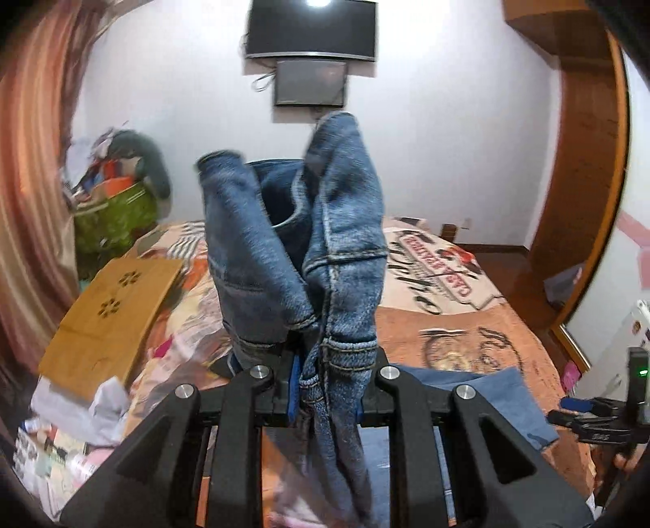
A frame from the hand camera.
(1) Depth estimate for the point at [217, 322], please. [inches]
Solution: 19.0 inches
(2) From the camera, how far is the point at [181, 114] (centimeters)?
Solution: 114.2 centimeters
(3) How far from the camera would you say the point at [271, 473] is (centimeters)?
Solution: 20.1 centimeters
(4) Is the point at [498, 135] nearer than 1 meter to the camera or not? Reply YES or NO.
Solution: NO
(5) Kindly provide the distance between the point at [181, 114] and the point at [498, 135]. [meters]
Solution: 2.173 meters
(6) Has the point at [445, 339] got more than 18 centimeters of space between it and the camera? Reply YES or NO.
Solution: YES
